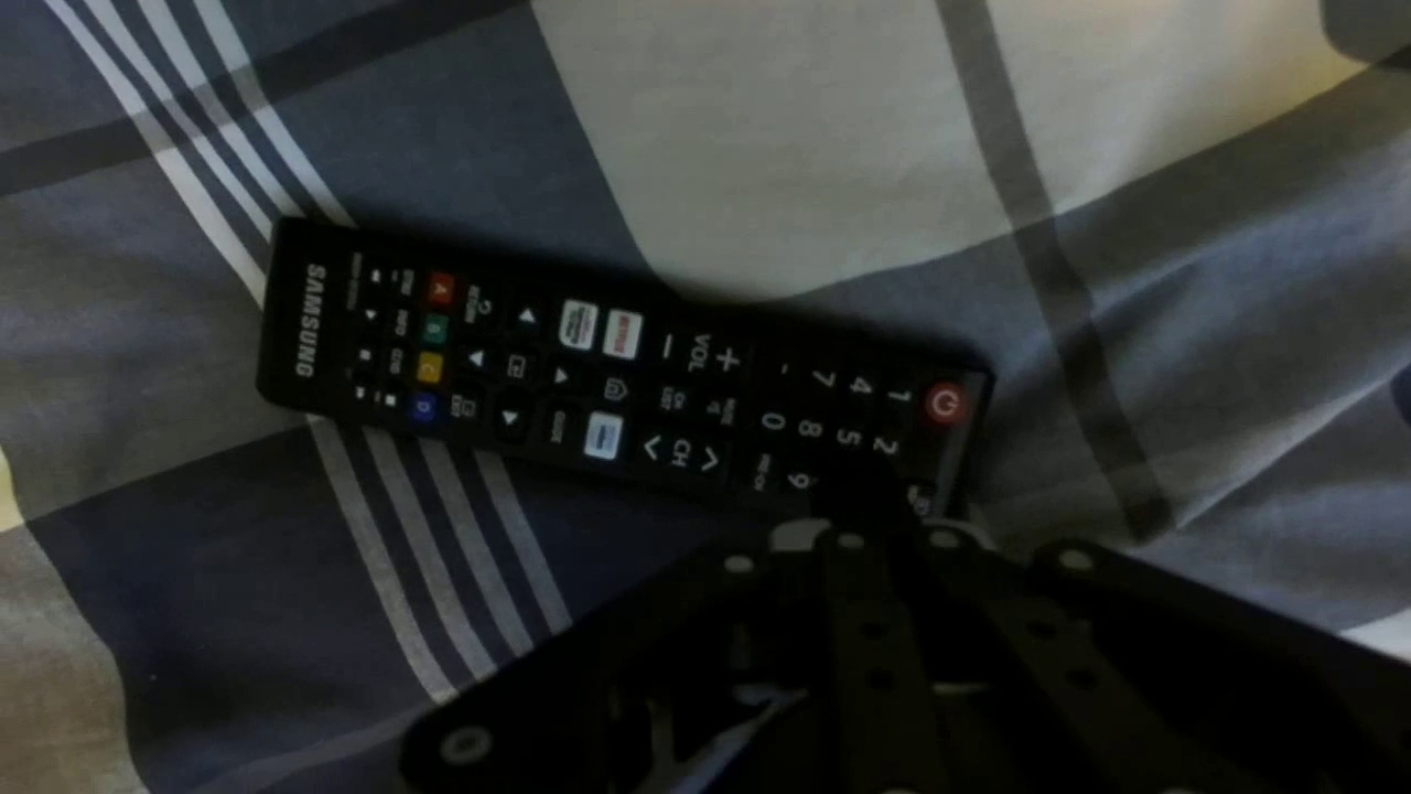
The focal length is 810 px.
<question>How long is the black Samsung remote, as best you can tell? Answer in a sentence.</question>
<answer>Based on the photo, the length of the black Samsung remote is estimated at 0.161 metres.</answer>
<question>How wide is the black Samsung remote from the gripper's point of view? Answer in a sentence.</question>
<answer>From the image, the width of the black Samsung remote is estimated at 0.043 metres.</answer>
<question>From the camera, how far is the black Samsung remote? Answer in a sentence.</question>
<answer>Looking through the camera, the black Samsung remote is about 0.180 metres away.</answer>
